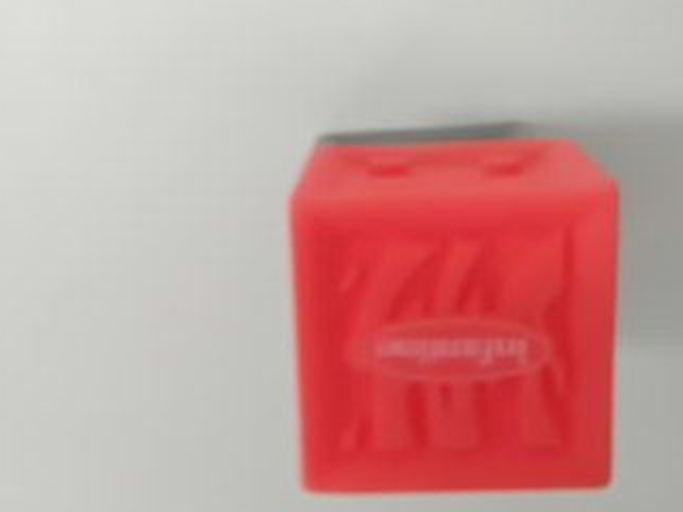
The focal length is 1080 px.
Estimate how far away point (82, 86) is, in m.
0.28
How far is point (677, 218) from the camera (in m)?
0.28
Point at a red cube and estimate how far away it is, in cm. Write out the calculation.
Location: (459, 259)
Opposite edges: (297, 314), (613, 314)
Apparent size = 613 − 297 = 316 px
Actual size ≈ 5.3 cm
Distance from the camera = focal length × actual size ÷ apparent size = 1080 × 5.3 ÷ 316 = 18.1 cm
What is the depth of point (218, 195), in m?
0.28
